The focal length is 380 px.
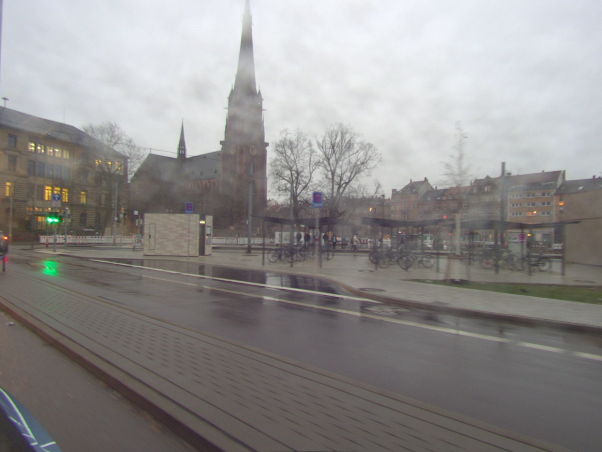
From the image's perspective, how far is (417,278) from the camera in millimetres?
15900

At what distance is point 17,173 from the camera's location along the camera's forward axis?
232 ft

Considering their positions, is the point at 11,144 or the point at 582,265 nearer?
the point at 582,265

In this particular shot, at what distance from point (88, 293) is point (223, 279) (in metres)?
4.87

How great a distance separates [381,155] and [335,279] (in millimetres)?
51216

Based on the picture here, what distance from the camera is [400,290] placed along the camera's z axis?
412 inches

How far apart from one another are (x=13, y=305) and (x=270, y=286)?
6.17m

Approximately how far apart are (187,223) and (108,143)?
2032 inches

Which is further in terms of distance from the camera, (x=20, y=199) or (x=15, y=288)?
(x=20, y=199)

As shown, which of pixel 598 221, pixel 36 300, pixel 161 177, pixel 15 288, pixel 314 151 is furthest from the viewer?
pixel 161 177

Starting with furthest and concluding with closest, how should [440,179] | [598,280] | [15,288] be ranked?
[598,280] > [440,179] > [15,288]

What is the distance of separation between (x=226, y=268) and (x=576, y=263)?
2331 centimetres

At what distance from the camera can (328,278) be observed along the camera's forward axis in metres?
13.5

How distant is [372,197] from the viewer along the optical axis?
216 feet

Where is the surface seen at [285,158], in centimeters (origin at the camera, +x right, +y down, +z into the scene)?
(-275, -1168, 6693)

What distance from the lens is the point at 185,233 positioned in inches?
988

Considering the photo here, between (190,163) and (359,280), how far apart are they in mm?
12369

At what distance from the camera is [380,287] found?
11146 mm

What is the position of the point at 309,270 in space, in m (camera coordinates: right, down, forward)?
(0.43, 2.03, 17.53)

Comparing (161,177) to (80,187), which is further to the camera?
(161,177)

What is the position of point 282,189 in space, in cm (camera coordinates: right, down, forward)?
(-306, -601, 6418)

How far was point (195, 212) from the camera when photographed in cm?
2160

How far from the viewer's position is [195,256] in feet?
81.9
